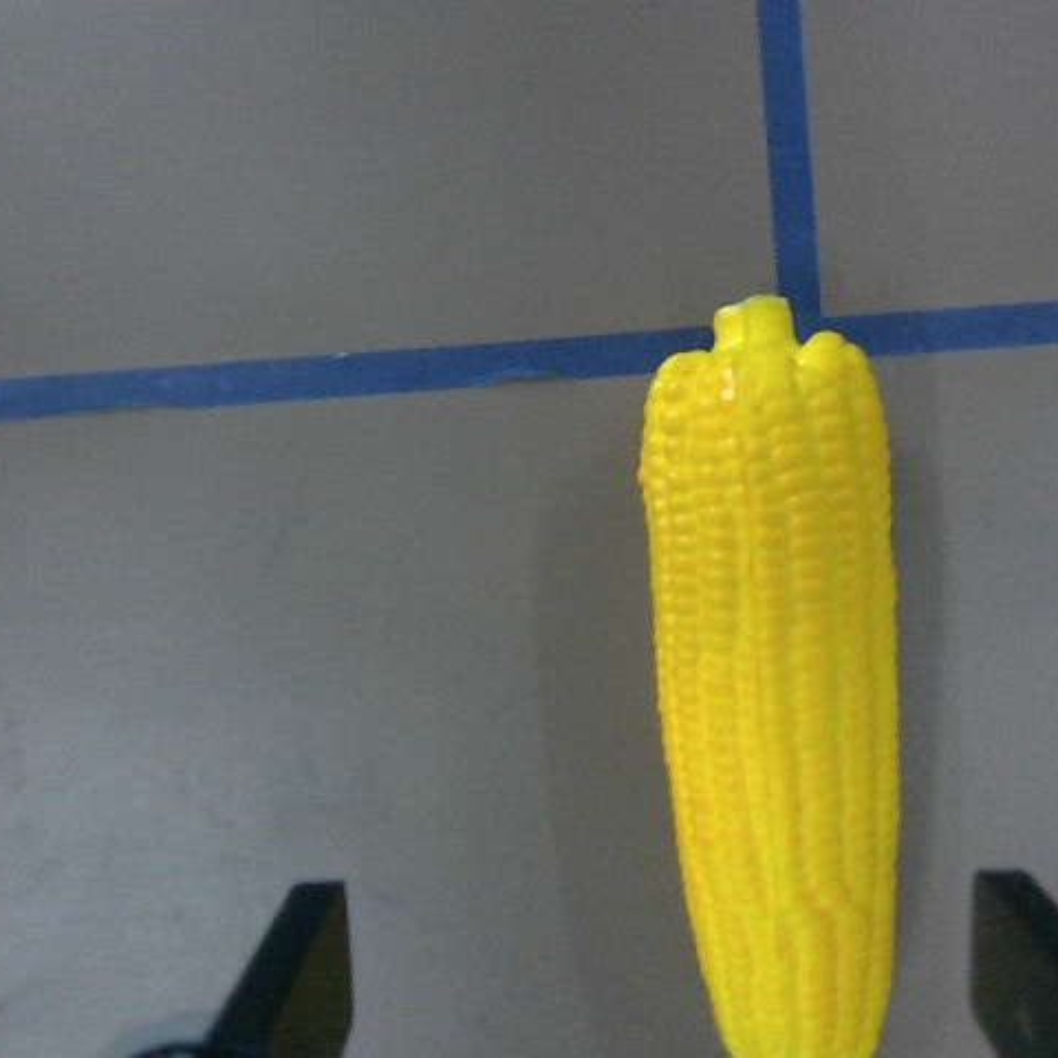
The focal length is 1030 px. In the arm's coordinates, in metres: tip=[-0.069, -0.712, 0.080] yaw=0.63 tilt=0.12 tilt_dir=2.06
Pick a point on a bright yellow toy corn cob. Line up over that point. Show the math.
Bright yellow toy corn cob: pixel (765, 490)
Spot straight below the gripper: (623, 776)
Gap right in the image ≈ 0.025 m
Gap up in the image ≈ 0.065 m
Image right, in the arm's axes = (cos(yaw), sin(yaw)) = (cos(0.63), sin(0.63)) = (0.808, 0.589)
Image up, in the arm's axes = (-sin(yaw), cos(yaw)) = (-0.589, 0.808)
Move = gap right × image right + gap up × image up = 0.025 × (0.808, 0.589) + 0.065 × (-0.589, 0.808) = (-0.018, 0.067) m
Target = tip + move = (-0.069, -0.712) + (-0.018, 0.067) = (-0.087, -0.645) m
Length of the move = √((-0.018)² + 0.067²) = 0.069 m
Lined up before the move (within 0.02 m)? 0.069 ≥ 0.02, so no
